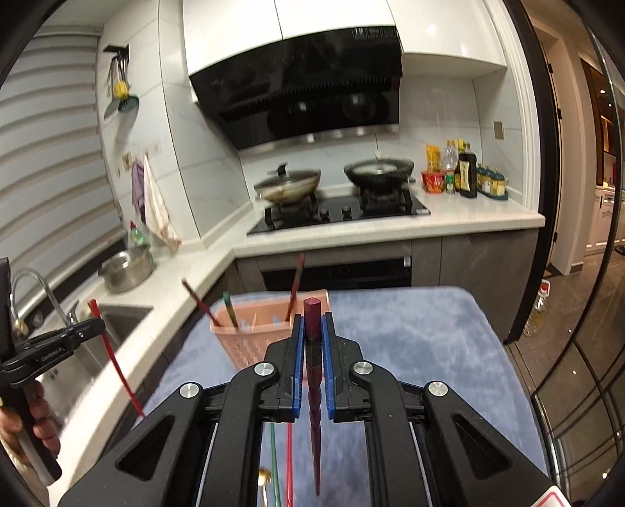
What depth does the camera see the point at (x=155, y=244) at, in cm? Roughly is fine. Estimated at 96 centimeters.
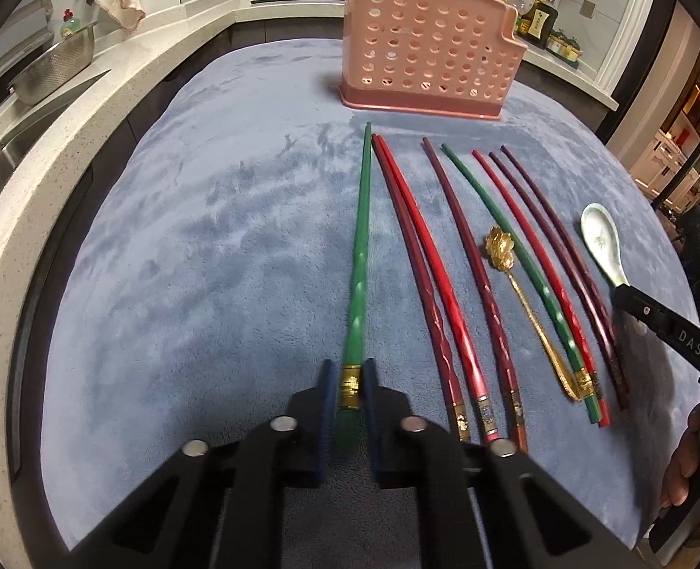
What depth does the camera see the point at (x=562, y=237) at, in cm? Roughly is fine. Estimated at 19 centimeters.
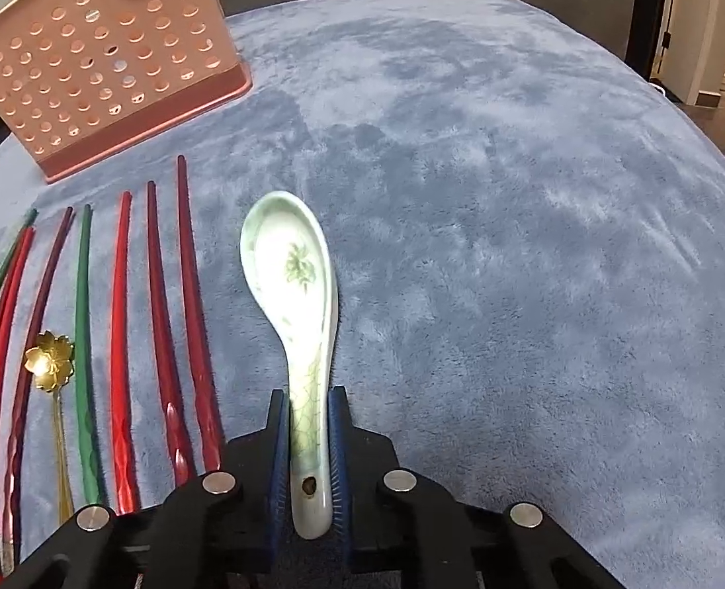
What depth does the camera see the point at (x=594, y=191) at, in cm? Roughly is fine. Estimated at 16 centimeters.
